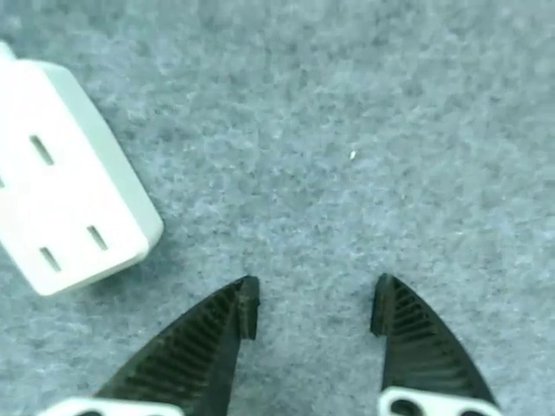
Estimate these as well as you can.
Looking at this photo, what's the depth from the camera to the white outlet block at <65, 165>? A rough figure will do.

8 cm

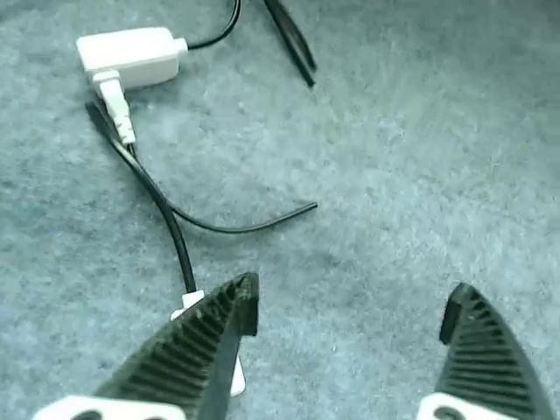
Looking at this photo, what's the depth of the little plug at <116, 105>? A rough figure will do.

21 cm

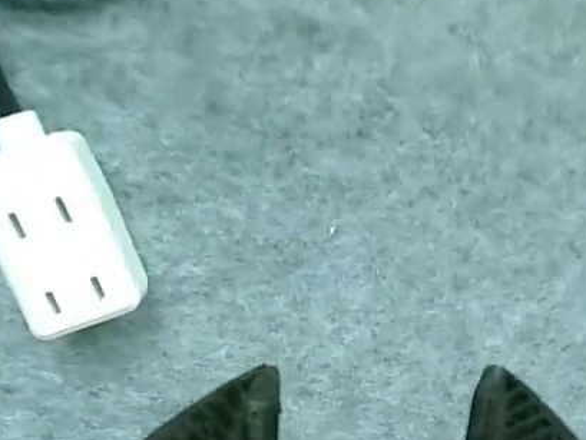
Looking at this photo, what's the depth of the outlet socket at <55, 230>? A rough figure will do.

17 cm

